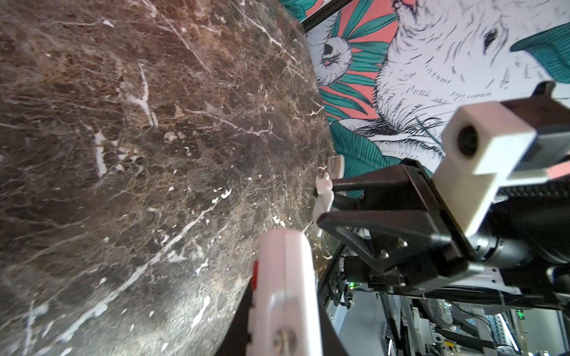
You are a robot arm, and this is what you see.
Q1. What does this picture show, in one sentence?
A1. It shows a robot arm with a black gripper beside a brown marble-patterned surface, with a colourful mural in the background.

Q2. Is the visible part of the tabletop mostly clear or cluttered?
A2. The visible tabletop is mostly clear.

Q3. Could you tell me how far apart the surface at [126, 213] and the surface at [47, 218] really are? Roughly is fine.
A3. 49 mm.

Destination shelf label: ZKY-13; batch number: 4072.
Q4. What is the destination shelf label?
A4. The destination shelf label is ZKY-13.

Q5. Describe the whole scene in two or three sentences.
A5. A dark brown stone-patterned surface with white veins fills the left side of the view, with a white gripper part in the foreground at the bottom. On the right is a black robot arm with a two-fingered gripper and a white boxy part that looks like a camera. Behind it is a colourful mural with leaves and animals, and some electronic equipment is visible lower down.

